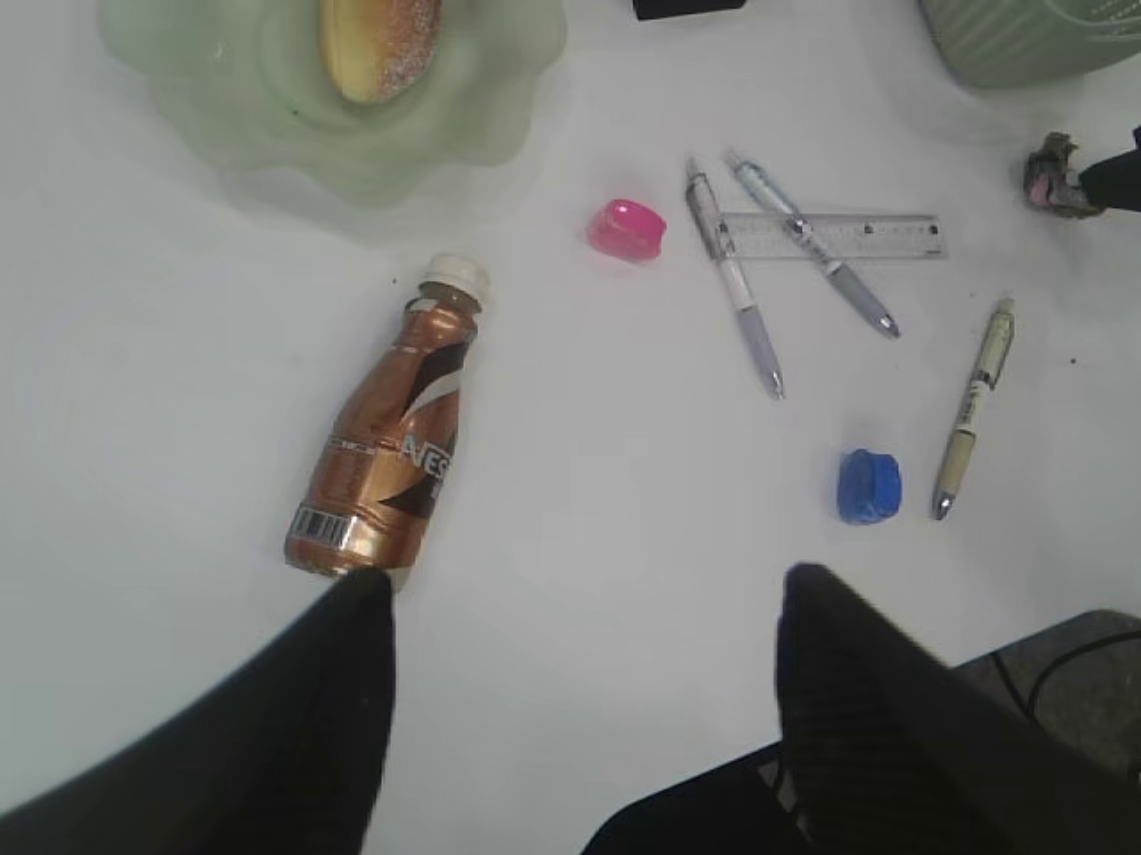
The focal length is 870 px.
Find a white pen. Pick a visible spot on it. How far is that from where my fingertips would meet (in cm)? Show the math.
Where the fingertips would meet: at (588, 629), depth ≈ 12.0 cm
White pen: at (699, 195), depth ≈ 50.7 cm
Ahead = object depth − fingertip depth = 50.7 − 12.0 = 38.7 cm
Right of the fingertips ≈ 7.1 cm
Down from the fingertips ≈ -14.9 cm
Distance = √(ahead² + right² + down²) = √(38.7² + 7.1² + (-14.9)²) = 42.1 cm
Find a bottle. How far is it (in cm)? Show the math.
Location: (366, 508)
Edges: (351, 400), (455, 442)
Size in the image = √((455 − 351)² + (442 − 400)²) = 112 px
True size ≈ 5.2 cm
Distance = focal length × true size / size in the image = 870 × 5.2 / 112 = 40.4 cm
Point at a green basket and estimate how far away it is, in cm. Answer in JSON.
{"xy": [995, 43], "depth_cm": 53.3}
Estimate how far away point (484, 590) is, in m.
0.45
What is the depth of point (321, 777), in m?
0.09
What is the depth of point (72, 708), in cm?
39.8
